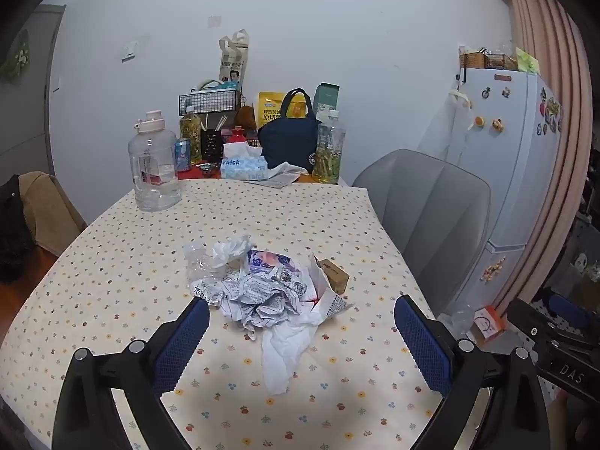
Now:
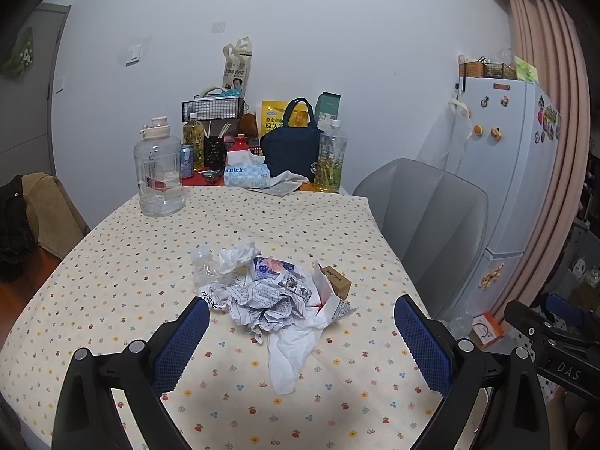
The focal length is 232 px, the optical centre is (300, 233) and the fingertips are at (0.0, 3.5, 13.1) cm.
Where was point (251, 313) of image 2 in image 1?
[242, 308]
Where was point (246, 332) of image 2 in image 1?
[239, 329]
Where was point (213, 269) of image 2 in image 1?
[206, 263]
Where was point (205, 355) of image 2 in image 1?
[198, 352]
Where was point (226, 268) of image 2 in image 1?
[219, 262]
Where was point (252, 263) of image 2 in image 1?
[246, 257]
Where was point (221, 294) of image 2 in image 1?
[213, 289]
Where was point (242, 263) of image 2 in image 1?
[235, 257]
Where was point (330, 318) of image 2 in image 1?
[326, 314]
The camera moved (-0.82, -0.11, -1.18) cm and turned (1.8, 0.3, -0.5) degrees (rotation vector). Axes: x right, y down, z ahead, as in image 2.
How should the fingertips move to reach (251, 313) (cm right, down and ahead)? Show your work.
Same point in image 1: (242, 308)
Lens distortion: small
Corrected for the turn = (242, 308) rotated by (-1.8, -0.3, 0.5) degrees = (239, 316)
Disparity in x = 239 - 251 = -12 px
Pixels from centre = 239 - 300 = -61 px
Depth = (focal length * move right - pixels from centre * move ahead) / disparity = (232 * (-0.82) - (-61) * (-1.18)) / (-12) = (-190.24 - 71.98) / (-12) = -262.22 / (-12) = 21.9 cm
Right of the camera ~ -4.9 cm
Down from the camera ~ 7.9 cm
Offset = (right, down, depth) - fingertips = (-4.9, 7.9, 21.9) - (0.0, 3.5, 13.1) = (-4.9, 4.4, 8.8) cm
Between the fingers? no
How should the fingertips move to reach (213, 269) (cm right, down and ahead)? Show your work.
Same point in image 1: (206, 263)
Lens distortion: small
Corrected for the turn = (206, 263) rotated by (-1.8, -0.3, 0.5) degrees = (204, 270)
Disparity in x = 204 - 213 = -9 px, too small to triangulate
Estimated depth ~ 28.4 cm
Right of the camera ~ -11.2 cm
Down from the camera ~ 4.6 cm
Offset = (right, down, depth) - fingertips = (-11.2, 4.6, 28.4) - (0.0, 3.5, 13.1) = (-11.2, 1.1, 15.3) cm
Between the fingers? no
